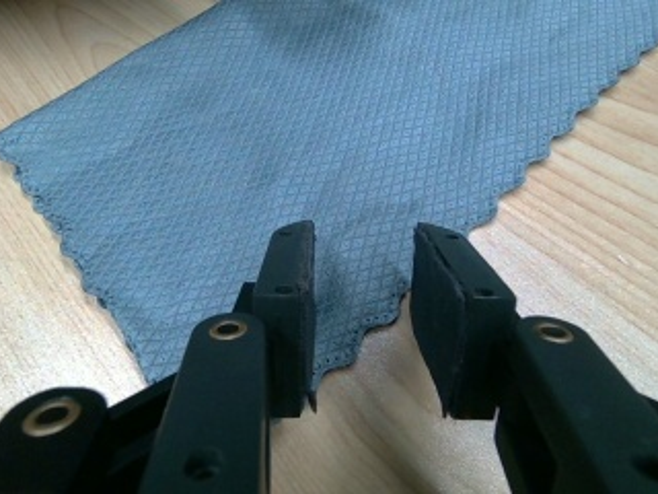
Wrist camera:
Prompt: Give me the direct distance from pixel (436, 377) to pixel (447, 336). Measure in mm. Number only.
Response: 10

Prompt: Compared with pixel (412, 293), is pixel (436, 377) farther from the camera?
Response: no

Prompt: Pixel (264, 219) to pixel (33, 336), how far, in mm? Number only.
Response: 64

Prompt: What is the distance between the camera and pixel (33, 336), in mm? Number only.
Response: 109

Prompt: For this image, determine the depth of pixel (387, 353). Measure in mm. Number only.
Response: 106

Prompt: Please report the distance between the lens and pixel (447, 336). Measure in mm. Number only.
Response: 75

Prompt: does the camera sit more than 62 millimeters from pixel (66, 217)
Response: yes

